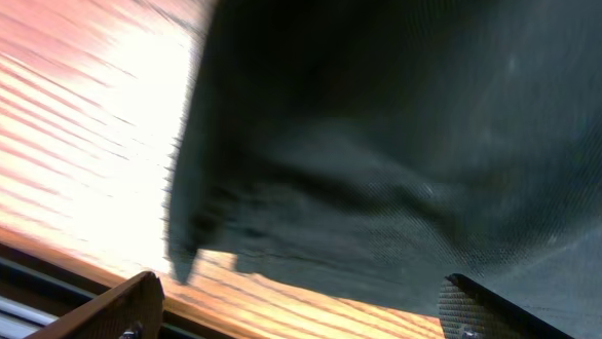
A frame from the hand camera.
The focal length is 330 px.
Pixel <425, 81> has a depth from the camera of 90 mm.
Pixel <279, 258> has a depth from the camera of 129 mm.
Pixel <589, 275> has a depth from the camera of 124 mm.
Pixel <14, 306> has a depth from the camera of 134 mm.
